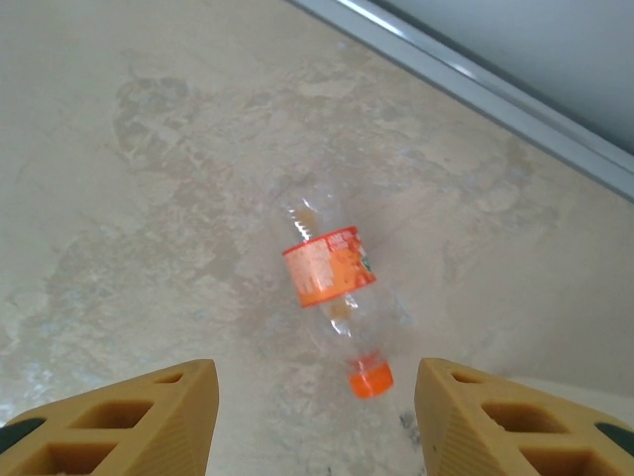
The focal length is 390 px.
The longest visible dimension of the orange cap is 3 centimetres.
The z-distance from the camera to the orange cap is 26 centimetres.
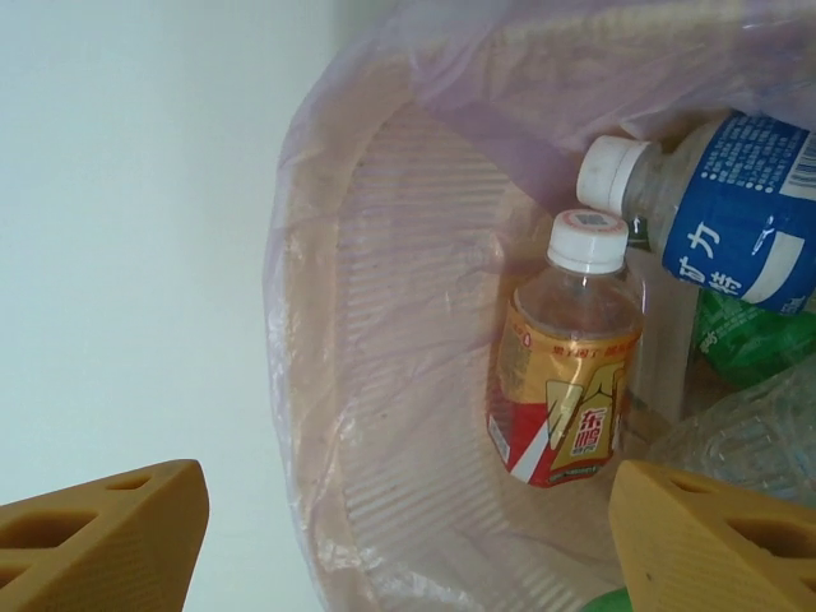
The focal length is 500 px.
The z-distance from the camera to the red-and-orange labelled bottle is 21 centimetres.
